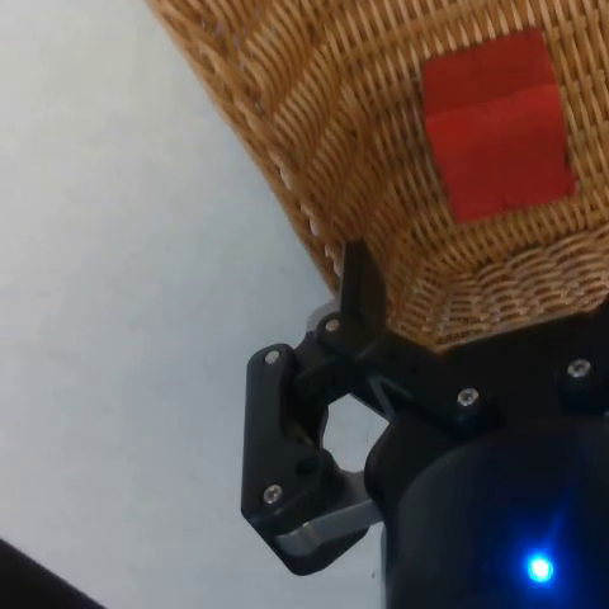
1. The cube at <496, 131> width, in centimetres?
5
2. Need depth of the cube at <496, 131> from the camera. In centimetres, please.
28
